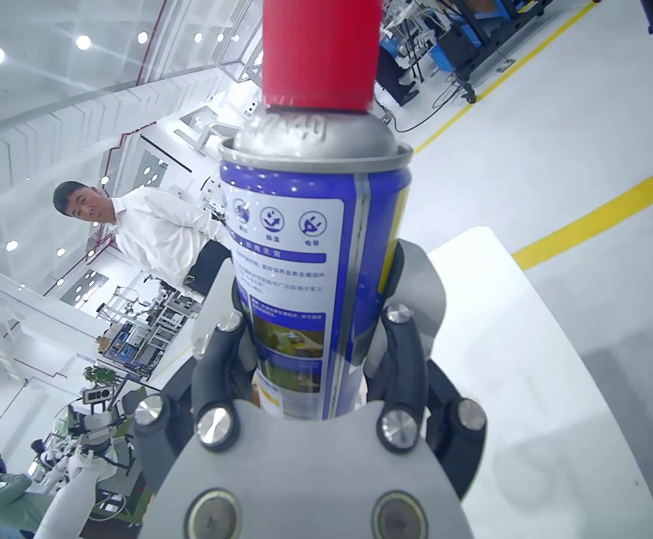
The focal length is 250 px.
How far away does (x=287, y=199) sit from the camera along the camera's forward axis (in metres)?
0.062

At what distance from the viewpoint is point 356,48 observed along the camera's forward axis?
0.059 meters

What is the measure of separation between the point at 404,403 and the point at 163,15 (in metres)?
5.648

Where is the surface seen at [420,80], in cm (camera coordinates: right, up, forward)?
(133.0, 224.5, 292.4)

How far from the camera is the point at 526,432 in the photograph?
0.242 m

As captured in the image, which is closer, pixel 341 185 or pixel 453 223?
pixel 341 185

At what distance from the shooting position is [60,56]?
271.0 centimetres

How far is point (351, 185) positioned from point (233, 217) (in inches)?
1.42

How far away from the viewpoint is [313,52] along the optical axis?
0.191 ft

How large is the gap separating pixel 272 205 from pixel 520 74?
2.402 meters

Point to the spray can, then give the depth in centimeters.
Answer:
(306, 264), 7.0 centimeters

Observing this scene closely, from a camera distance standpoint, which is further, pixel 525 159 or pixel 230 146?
pixel 525 159

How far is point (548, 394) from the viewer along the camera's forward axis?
0.798 feet

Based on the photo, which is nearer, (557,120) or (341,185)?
(341,185)

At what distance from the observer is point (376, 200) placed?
0.212 ft

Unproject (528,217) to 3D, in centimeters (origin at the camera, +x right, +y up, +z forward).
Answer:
(93.6, 18.2, 100.2)

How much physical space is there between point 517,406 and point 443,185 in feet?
5.312

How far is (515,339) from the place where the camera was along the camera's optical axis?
0.295 m
